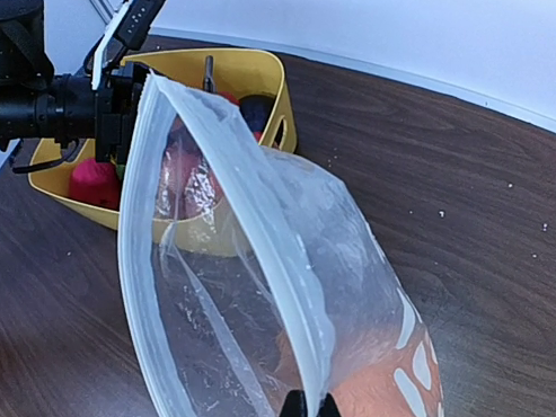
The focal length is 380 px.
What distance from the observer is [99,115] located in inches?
10.93

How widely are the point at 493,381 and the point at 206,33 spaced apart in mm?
678

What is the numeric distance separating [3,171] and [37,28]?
0.554 meters

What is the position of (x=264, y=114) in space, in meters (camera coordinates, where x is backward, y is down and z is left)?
(-0.389, -0.097, 0.015)

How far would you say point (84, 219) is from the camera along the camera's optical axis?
1.640 ft

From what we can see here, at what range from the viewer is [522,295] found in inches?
11.77

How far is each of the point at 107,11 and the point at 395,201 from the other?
2.601 ft

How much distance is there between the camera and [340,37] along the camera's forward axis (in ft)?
1.620

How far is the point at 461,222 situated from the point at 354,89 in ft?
0.733

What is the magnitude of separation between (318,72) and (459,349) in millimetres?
392

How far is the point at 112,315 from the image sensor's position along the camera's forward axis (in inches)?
16.31

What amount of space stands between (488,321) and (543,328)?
5.5 cm

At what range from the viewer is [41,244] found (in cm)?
50.7

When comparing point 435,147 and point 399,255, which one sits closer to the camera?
point 399,255

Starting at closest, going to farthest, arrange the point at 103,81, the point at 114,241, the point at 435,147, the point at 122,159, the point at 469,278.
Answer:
the point at 103,81, the point at 122,159, the point at 469,278, the point at 435,147, the point at 114,241

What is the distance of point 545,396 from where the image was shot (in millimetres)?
250

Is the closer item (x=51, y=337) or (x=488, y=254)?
(x=488, y=254)

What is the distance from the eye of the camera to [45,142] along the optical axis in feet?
1.397

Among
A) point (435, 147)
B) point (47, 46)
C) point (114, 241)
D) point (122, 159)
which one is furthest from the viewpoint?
point (47, 46)

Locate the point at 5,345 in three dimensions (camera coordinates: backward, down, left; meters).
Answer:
(-0.441, 0.199, 0.405)

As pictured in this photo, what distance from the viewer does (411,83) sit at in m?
0.455

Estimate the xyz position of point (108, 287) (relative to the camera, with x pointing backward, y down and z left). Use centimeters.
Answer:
(-43.3, 9.7, 20.8)

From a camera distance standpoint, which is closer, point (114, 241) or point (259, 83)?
point (259, 83)
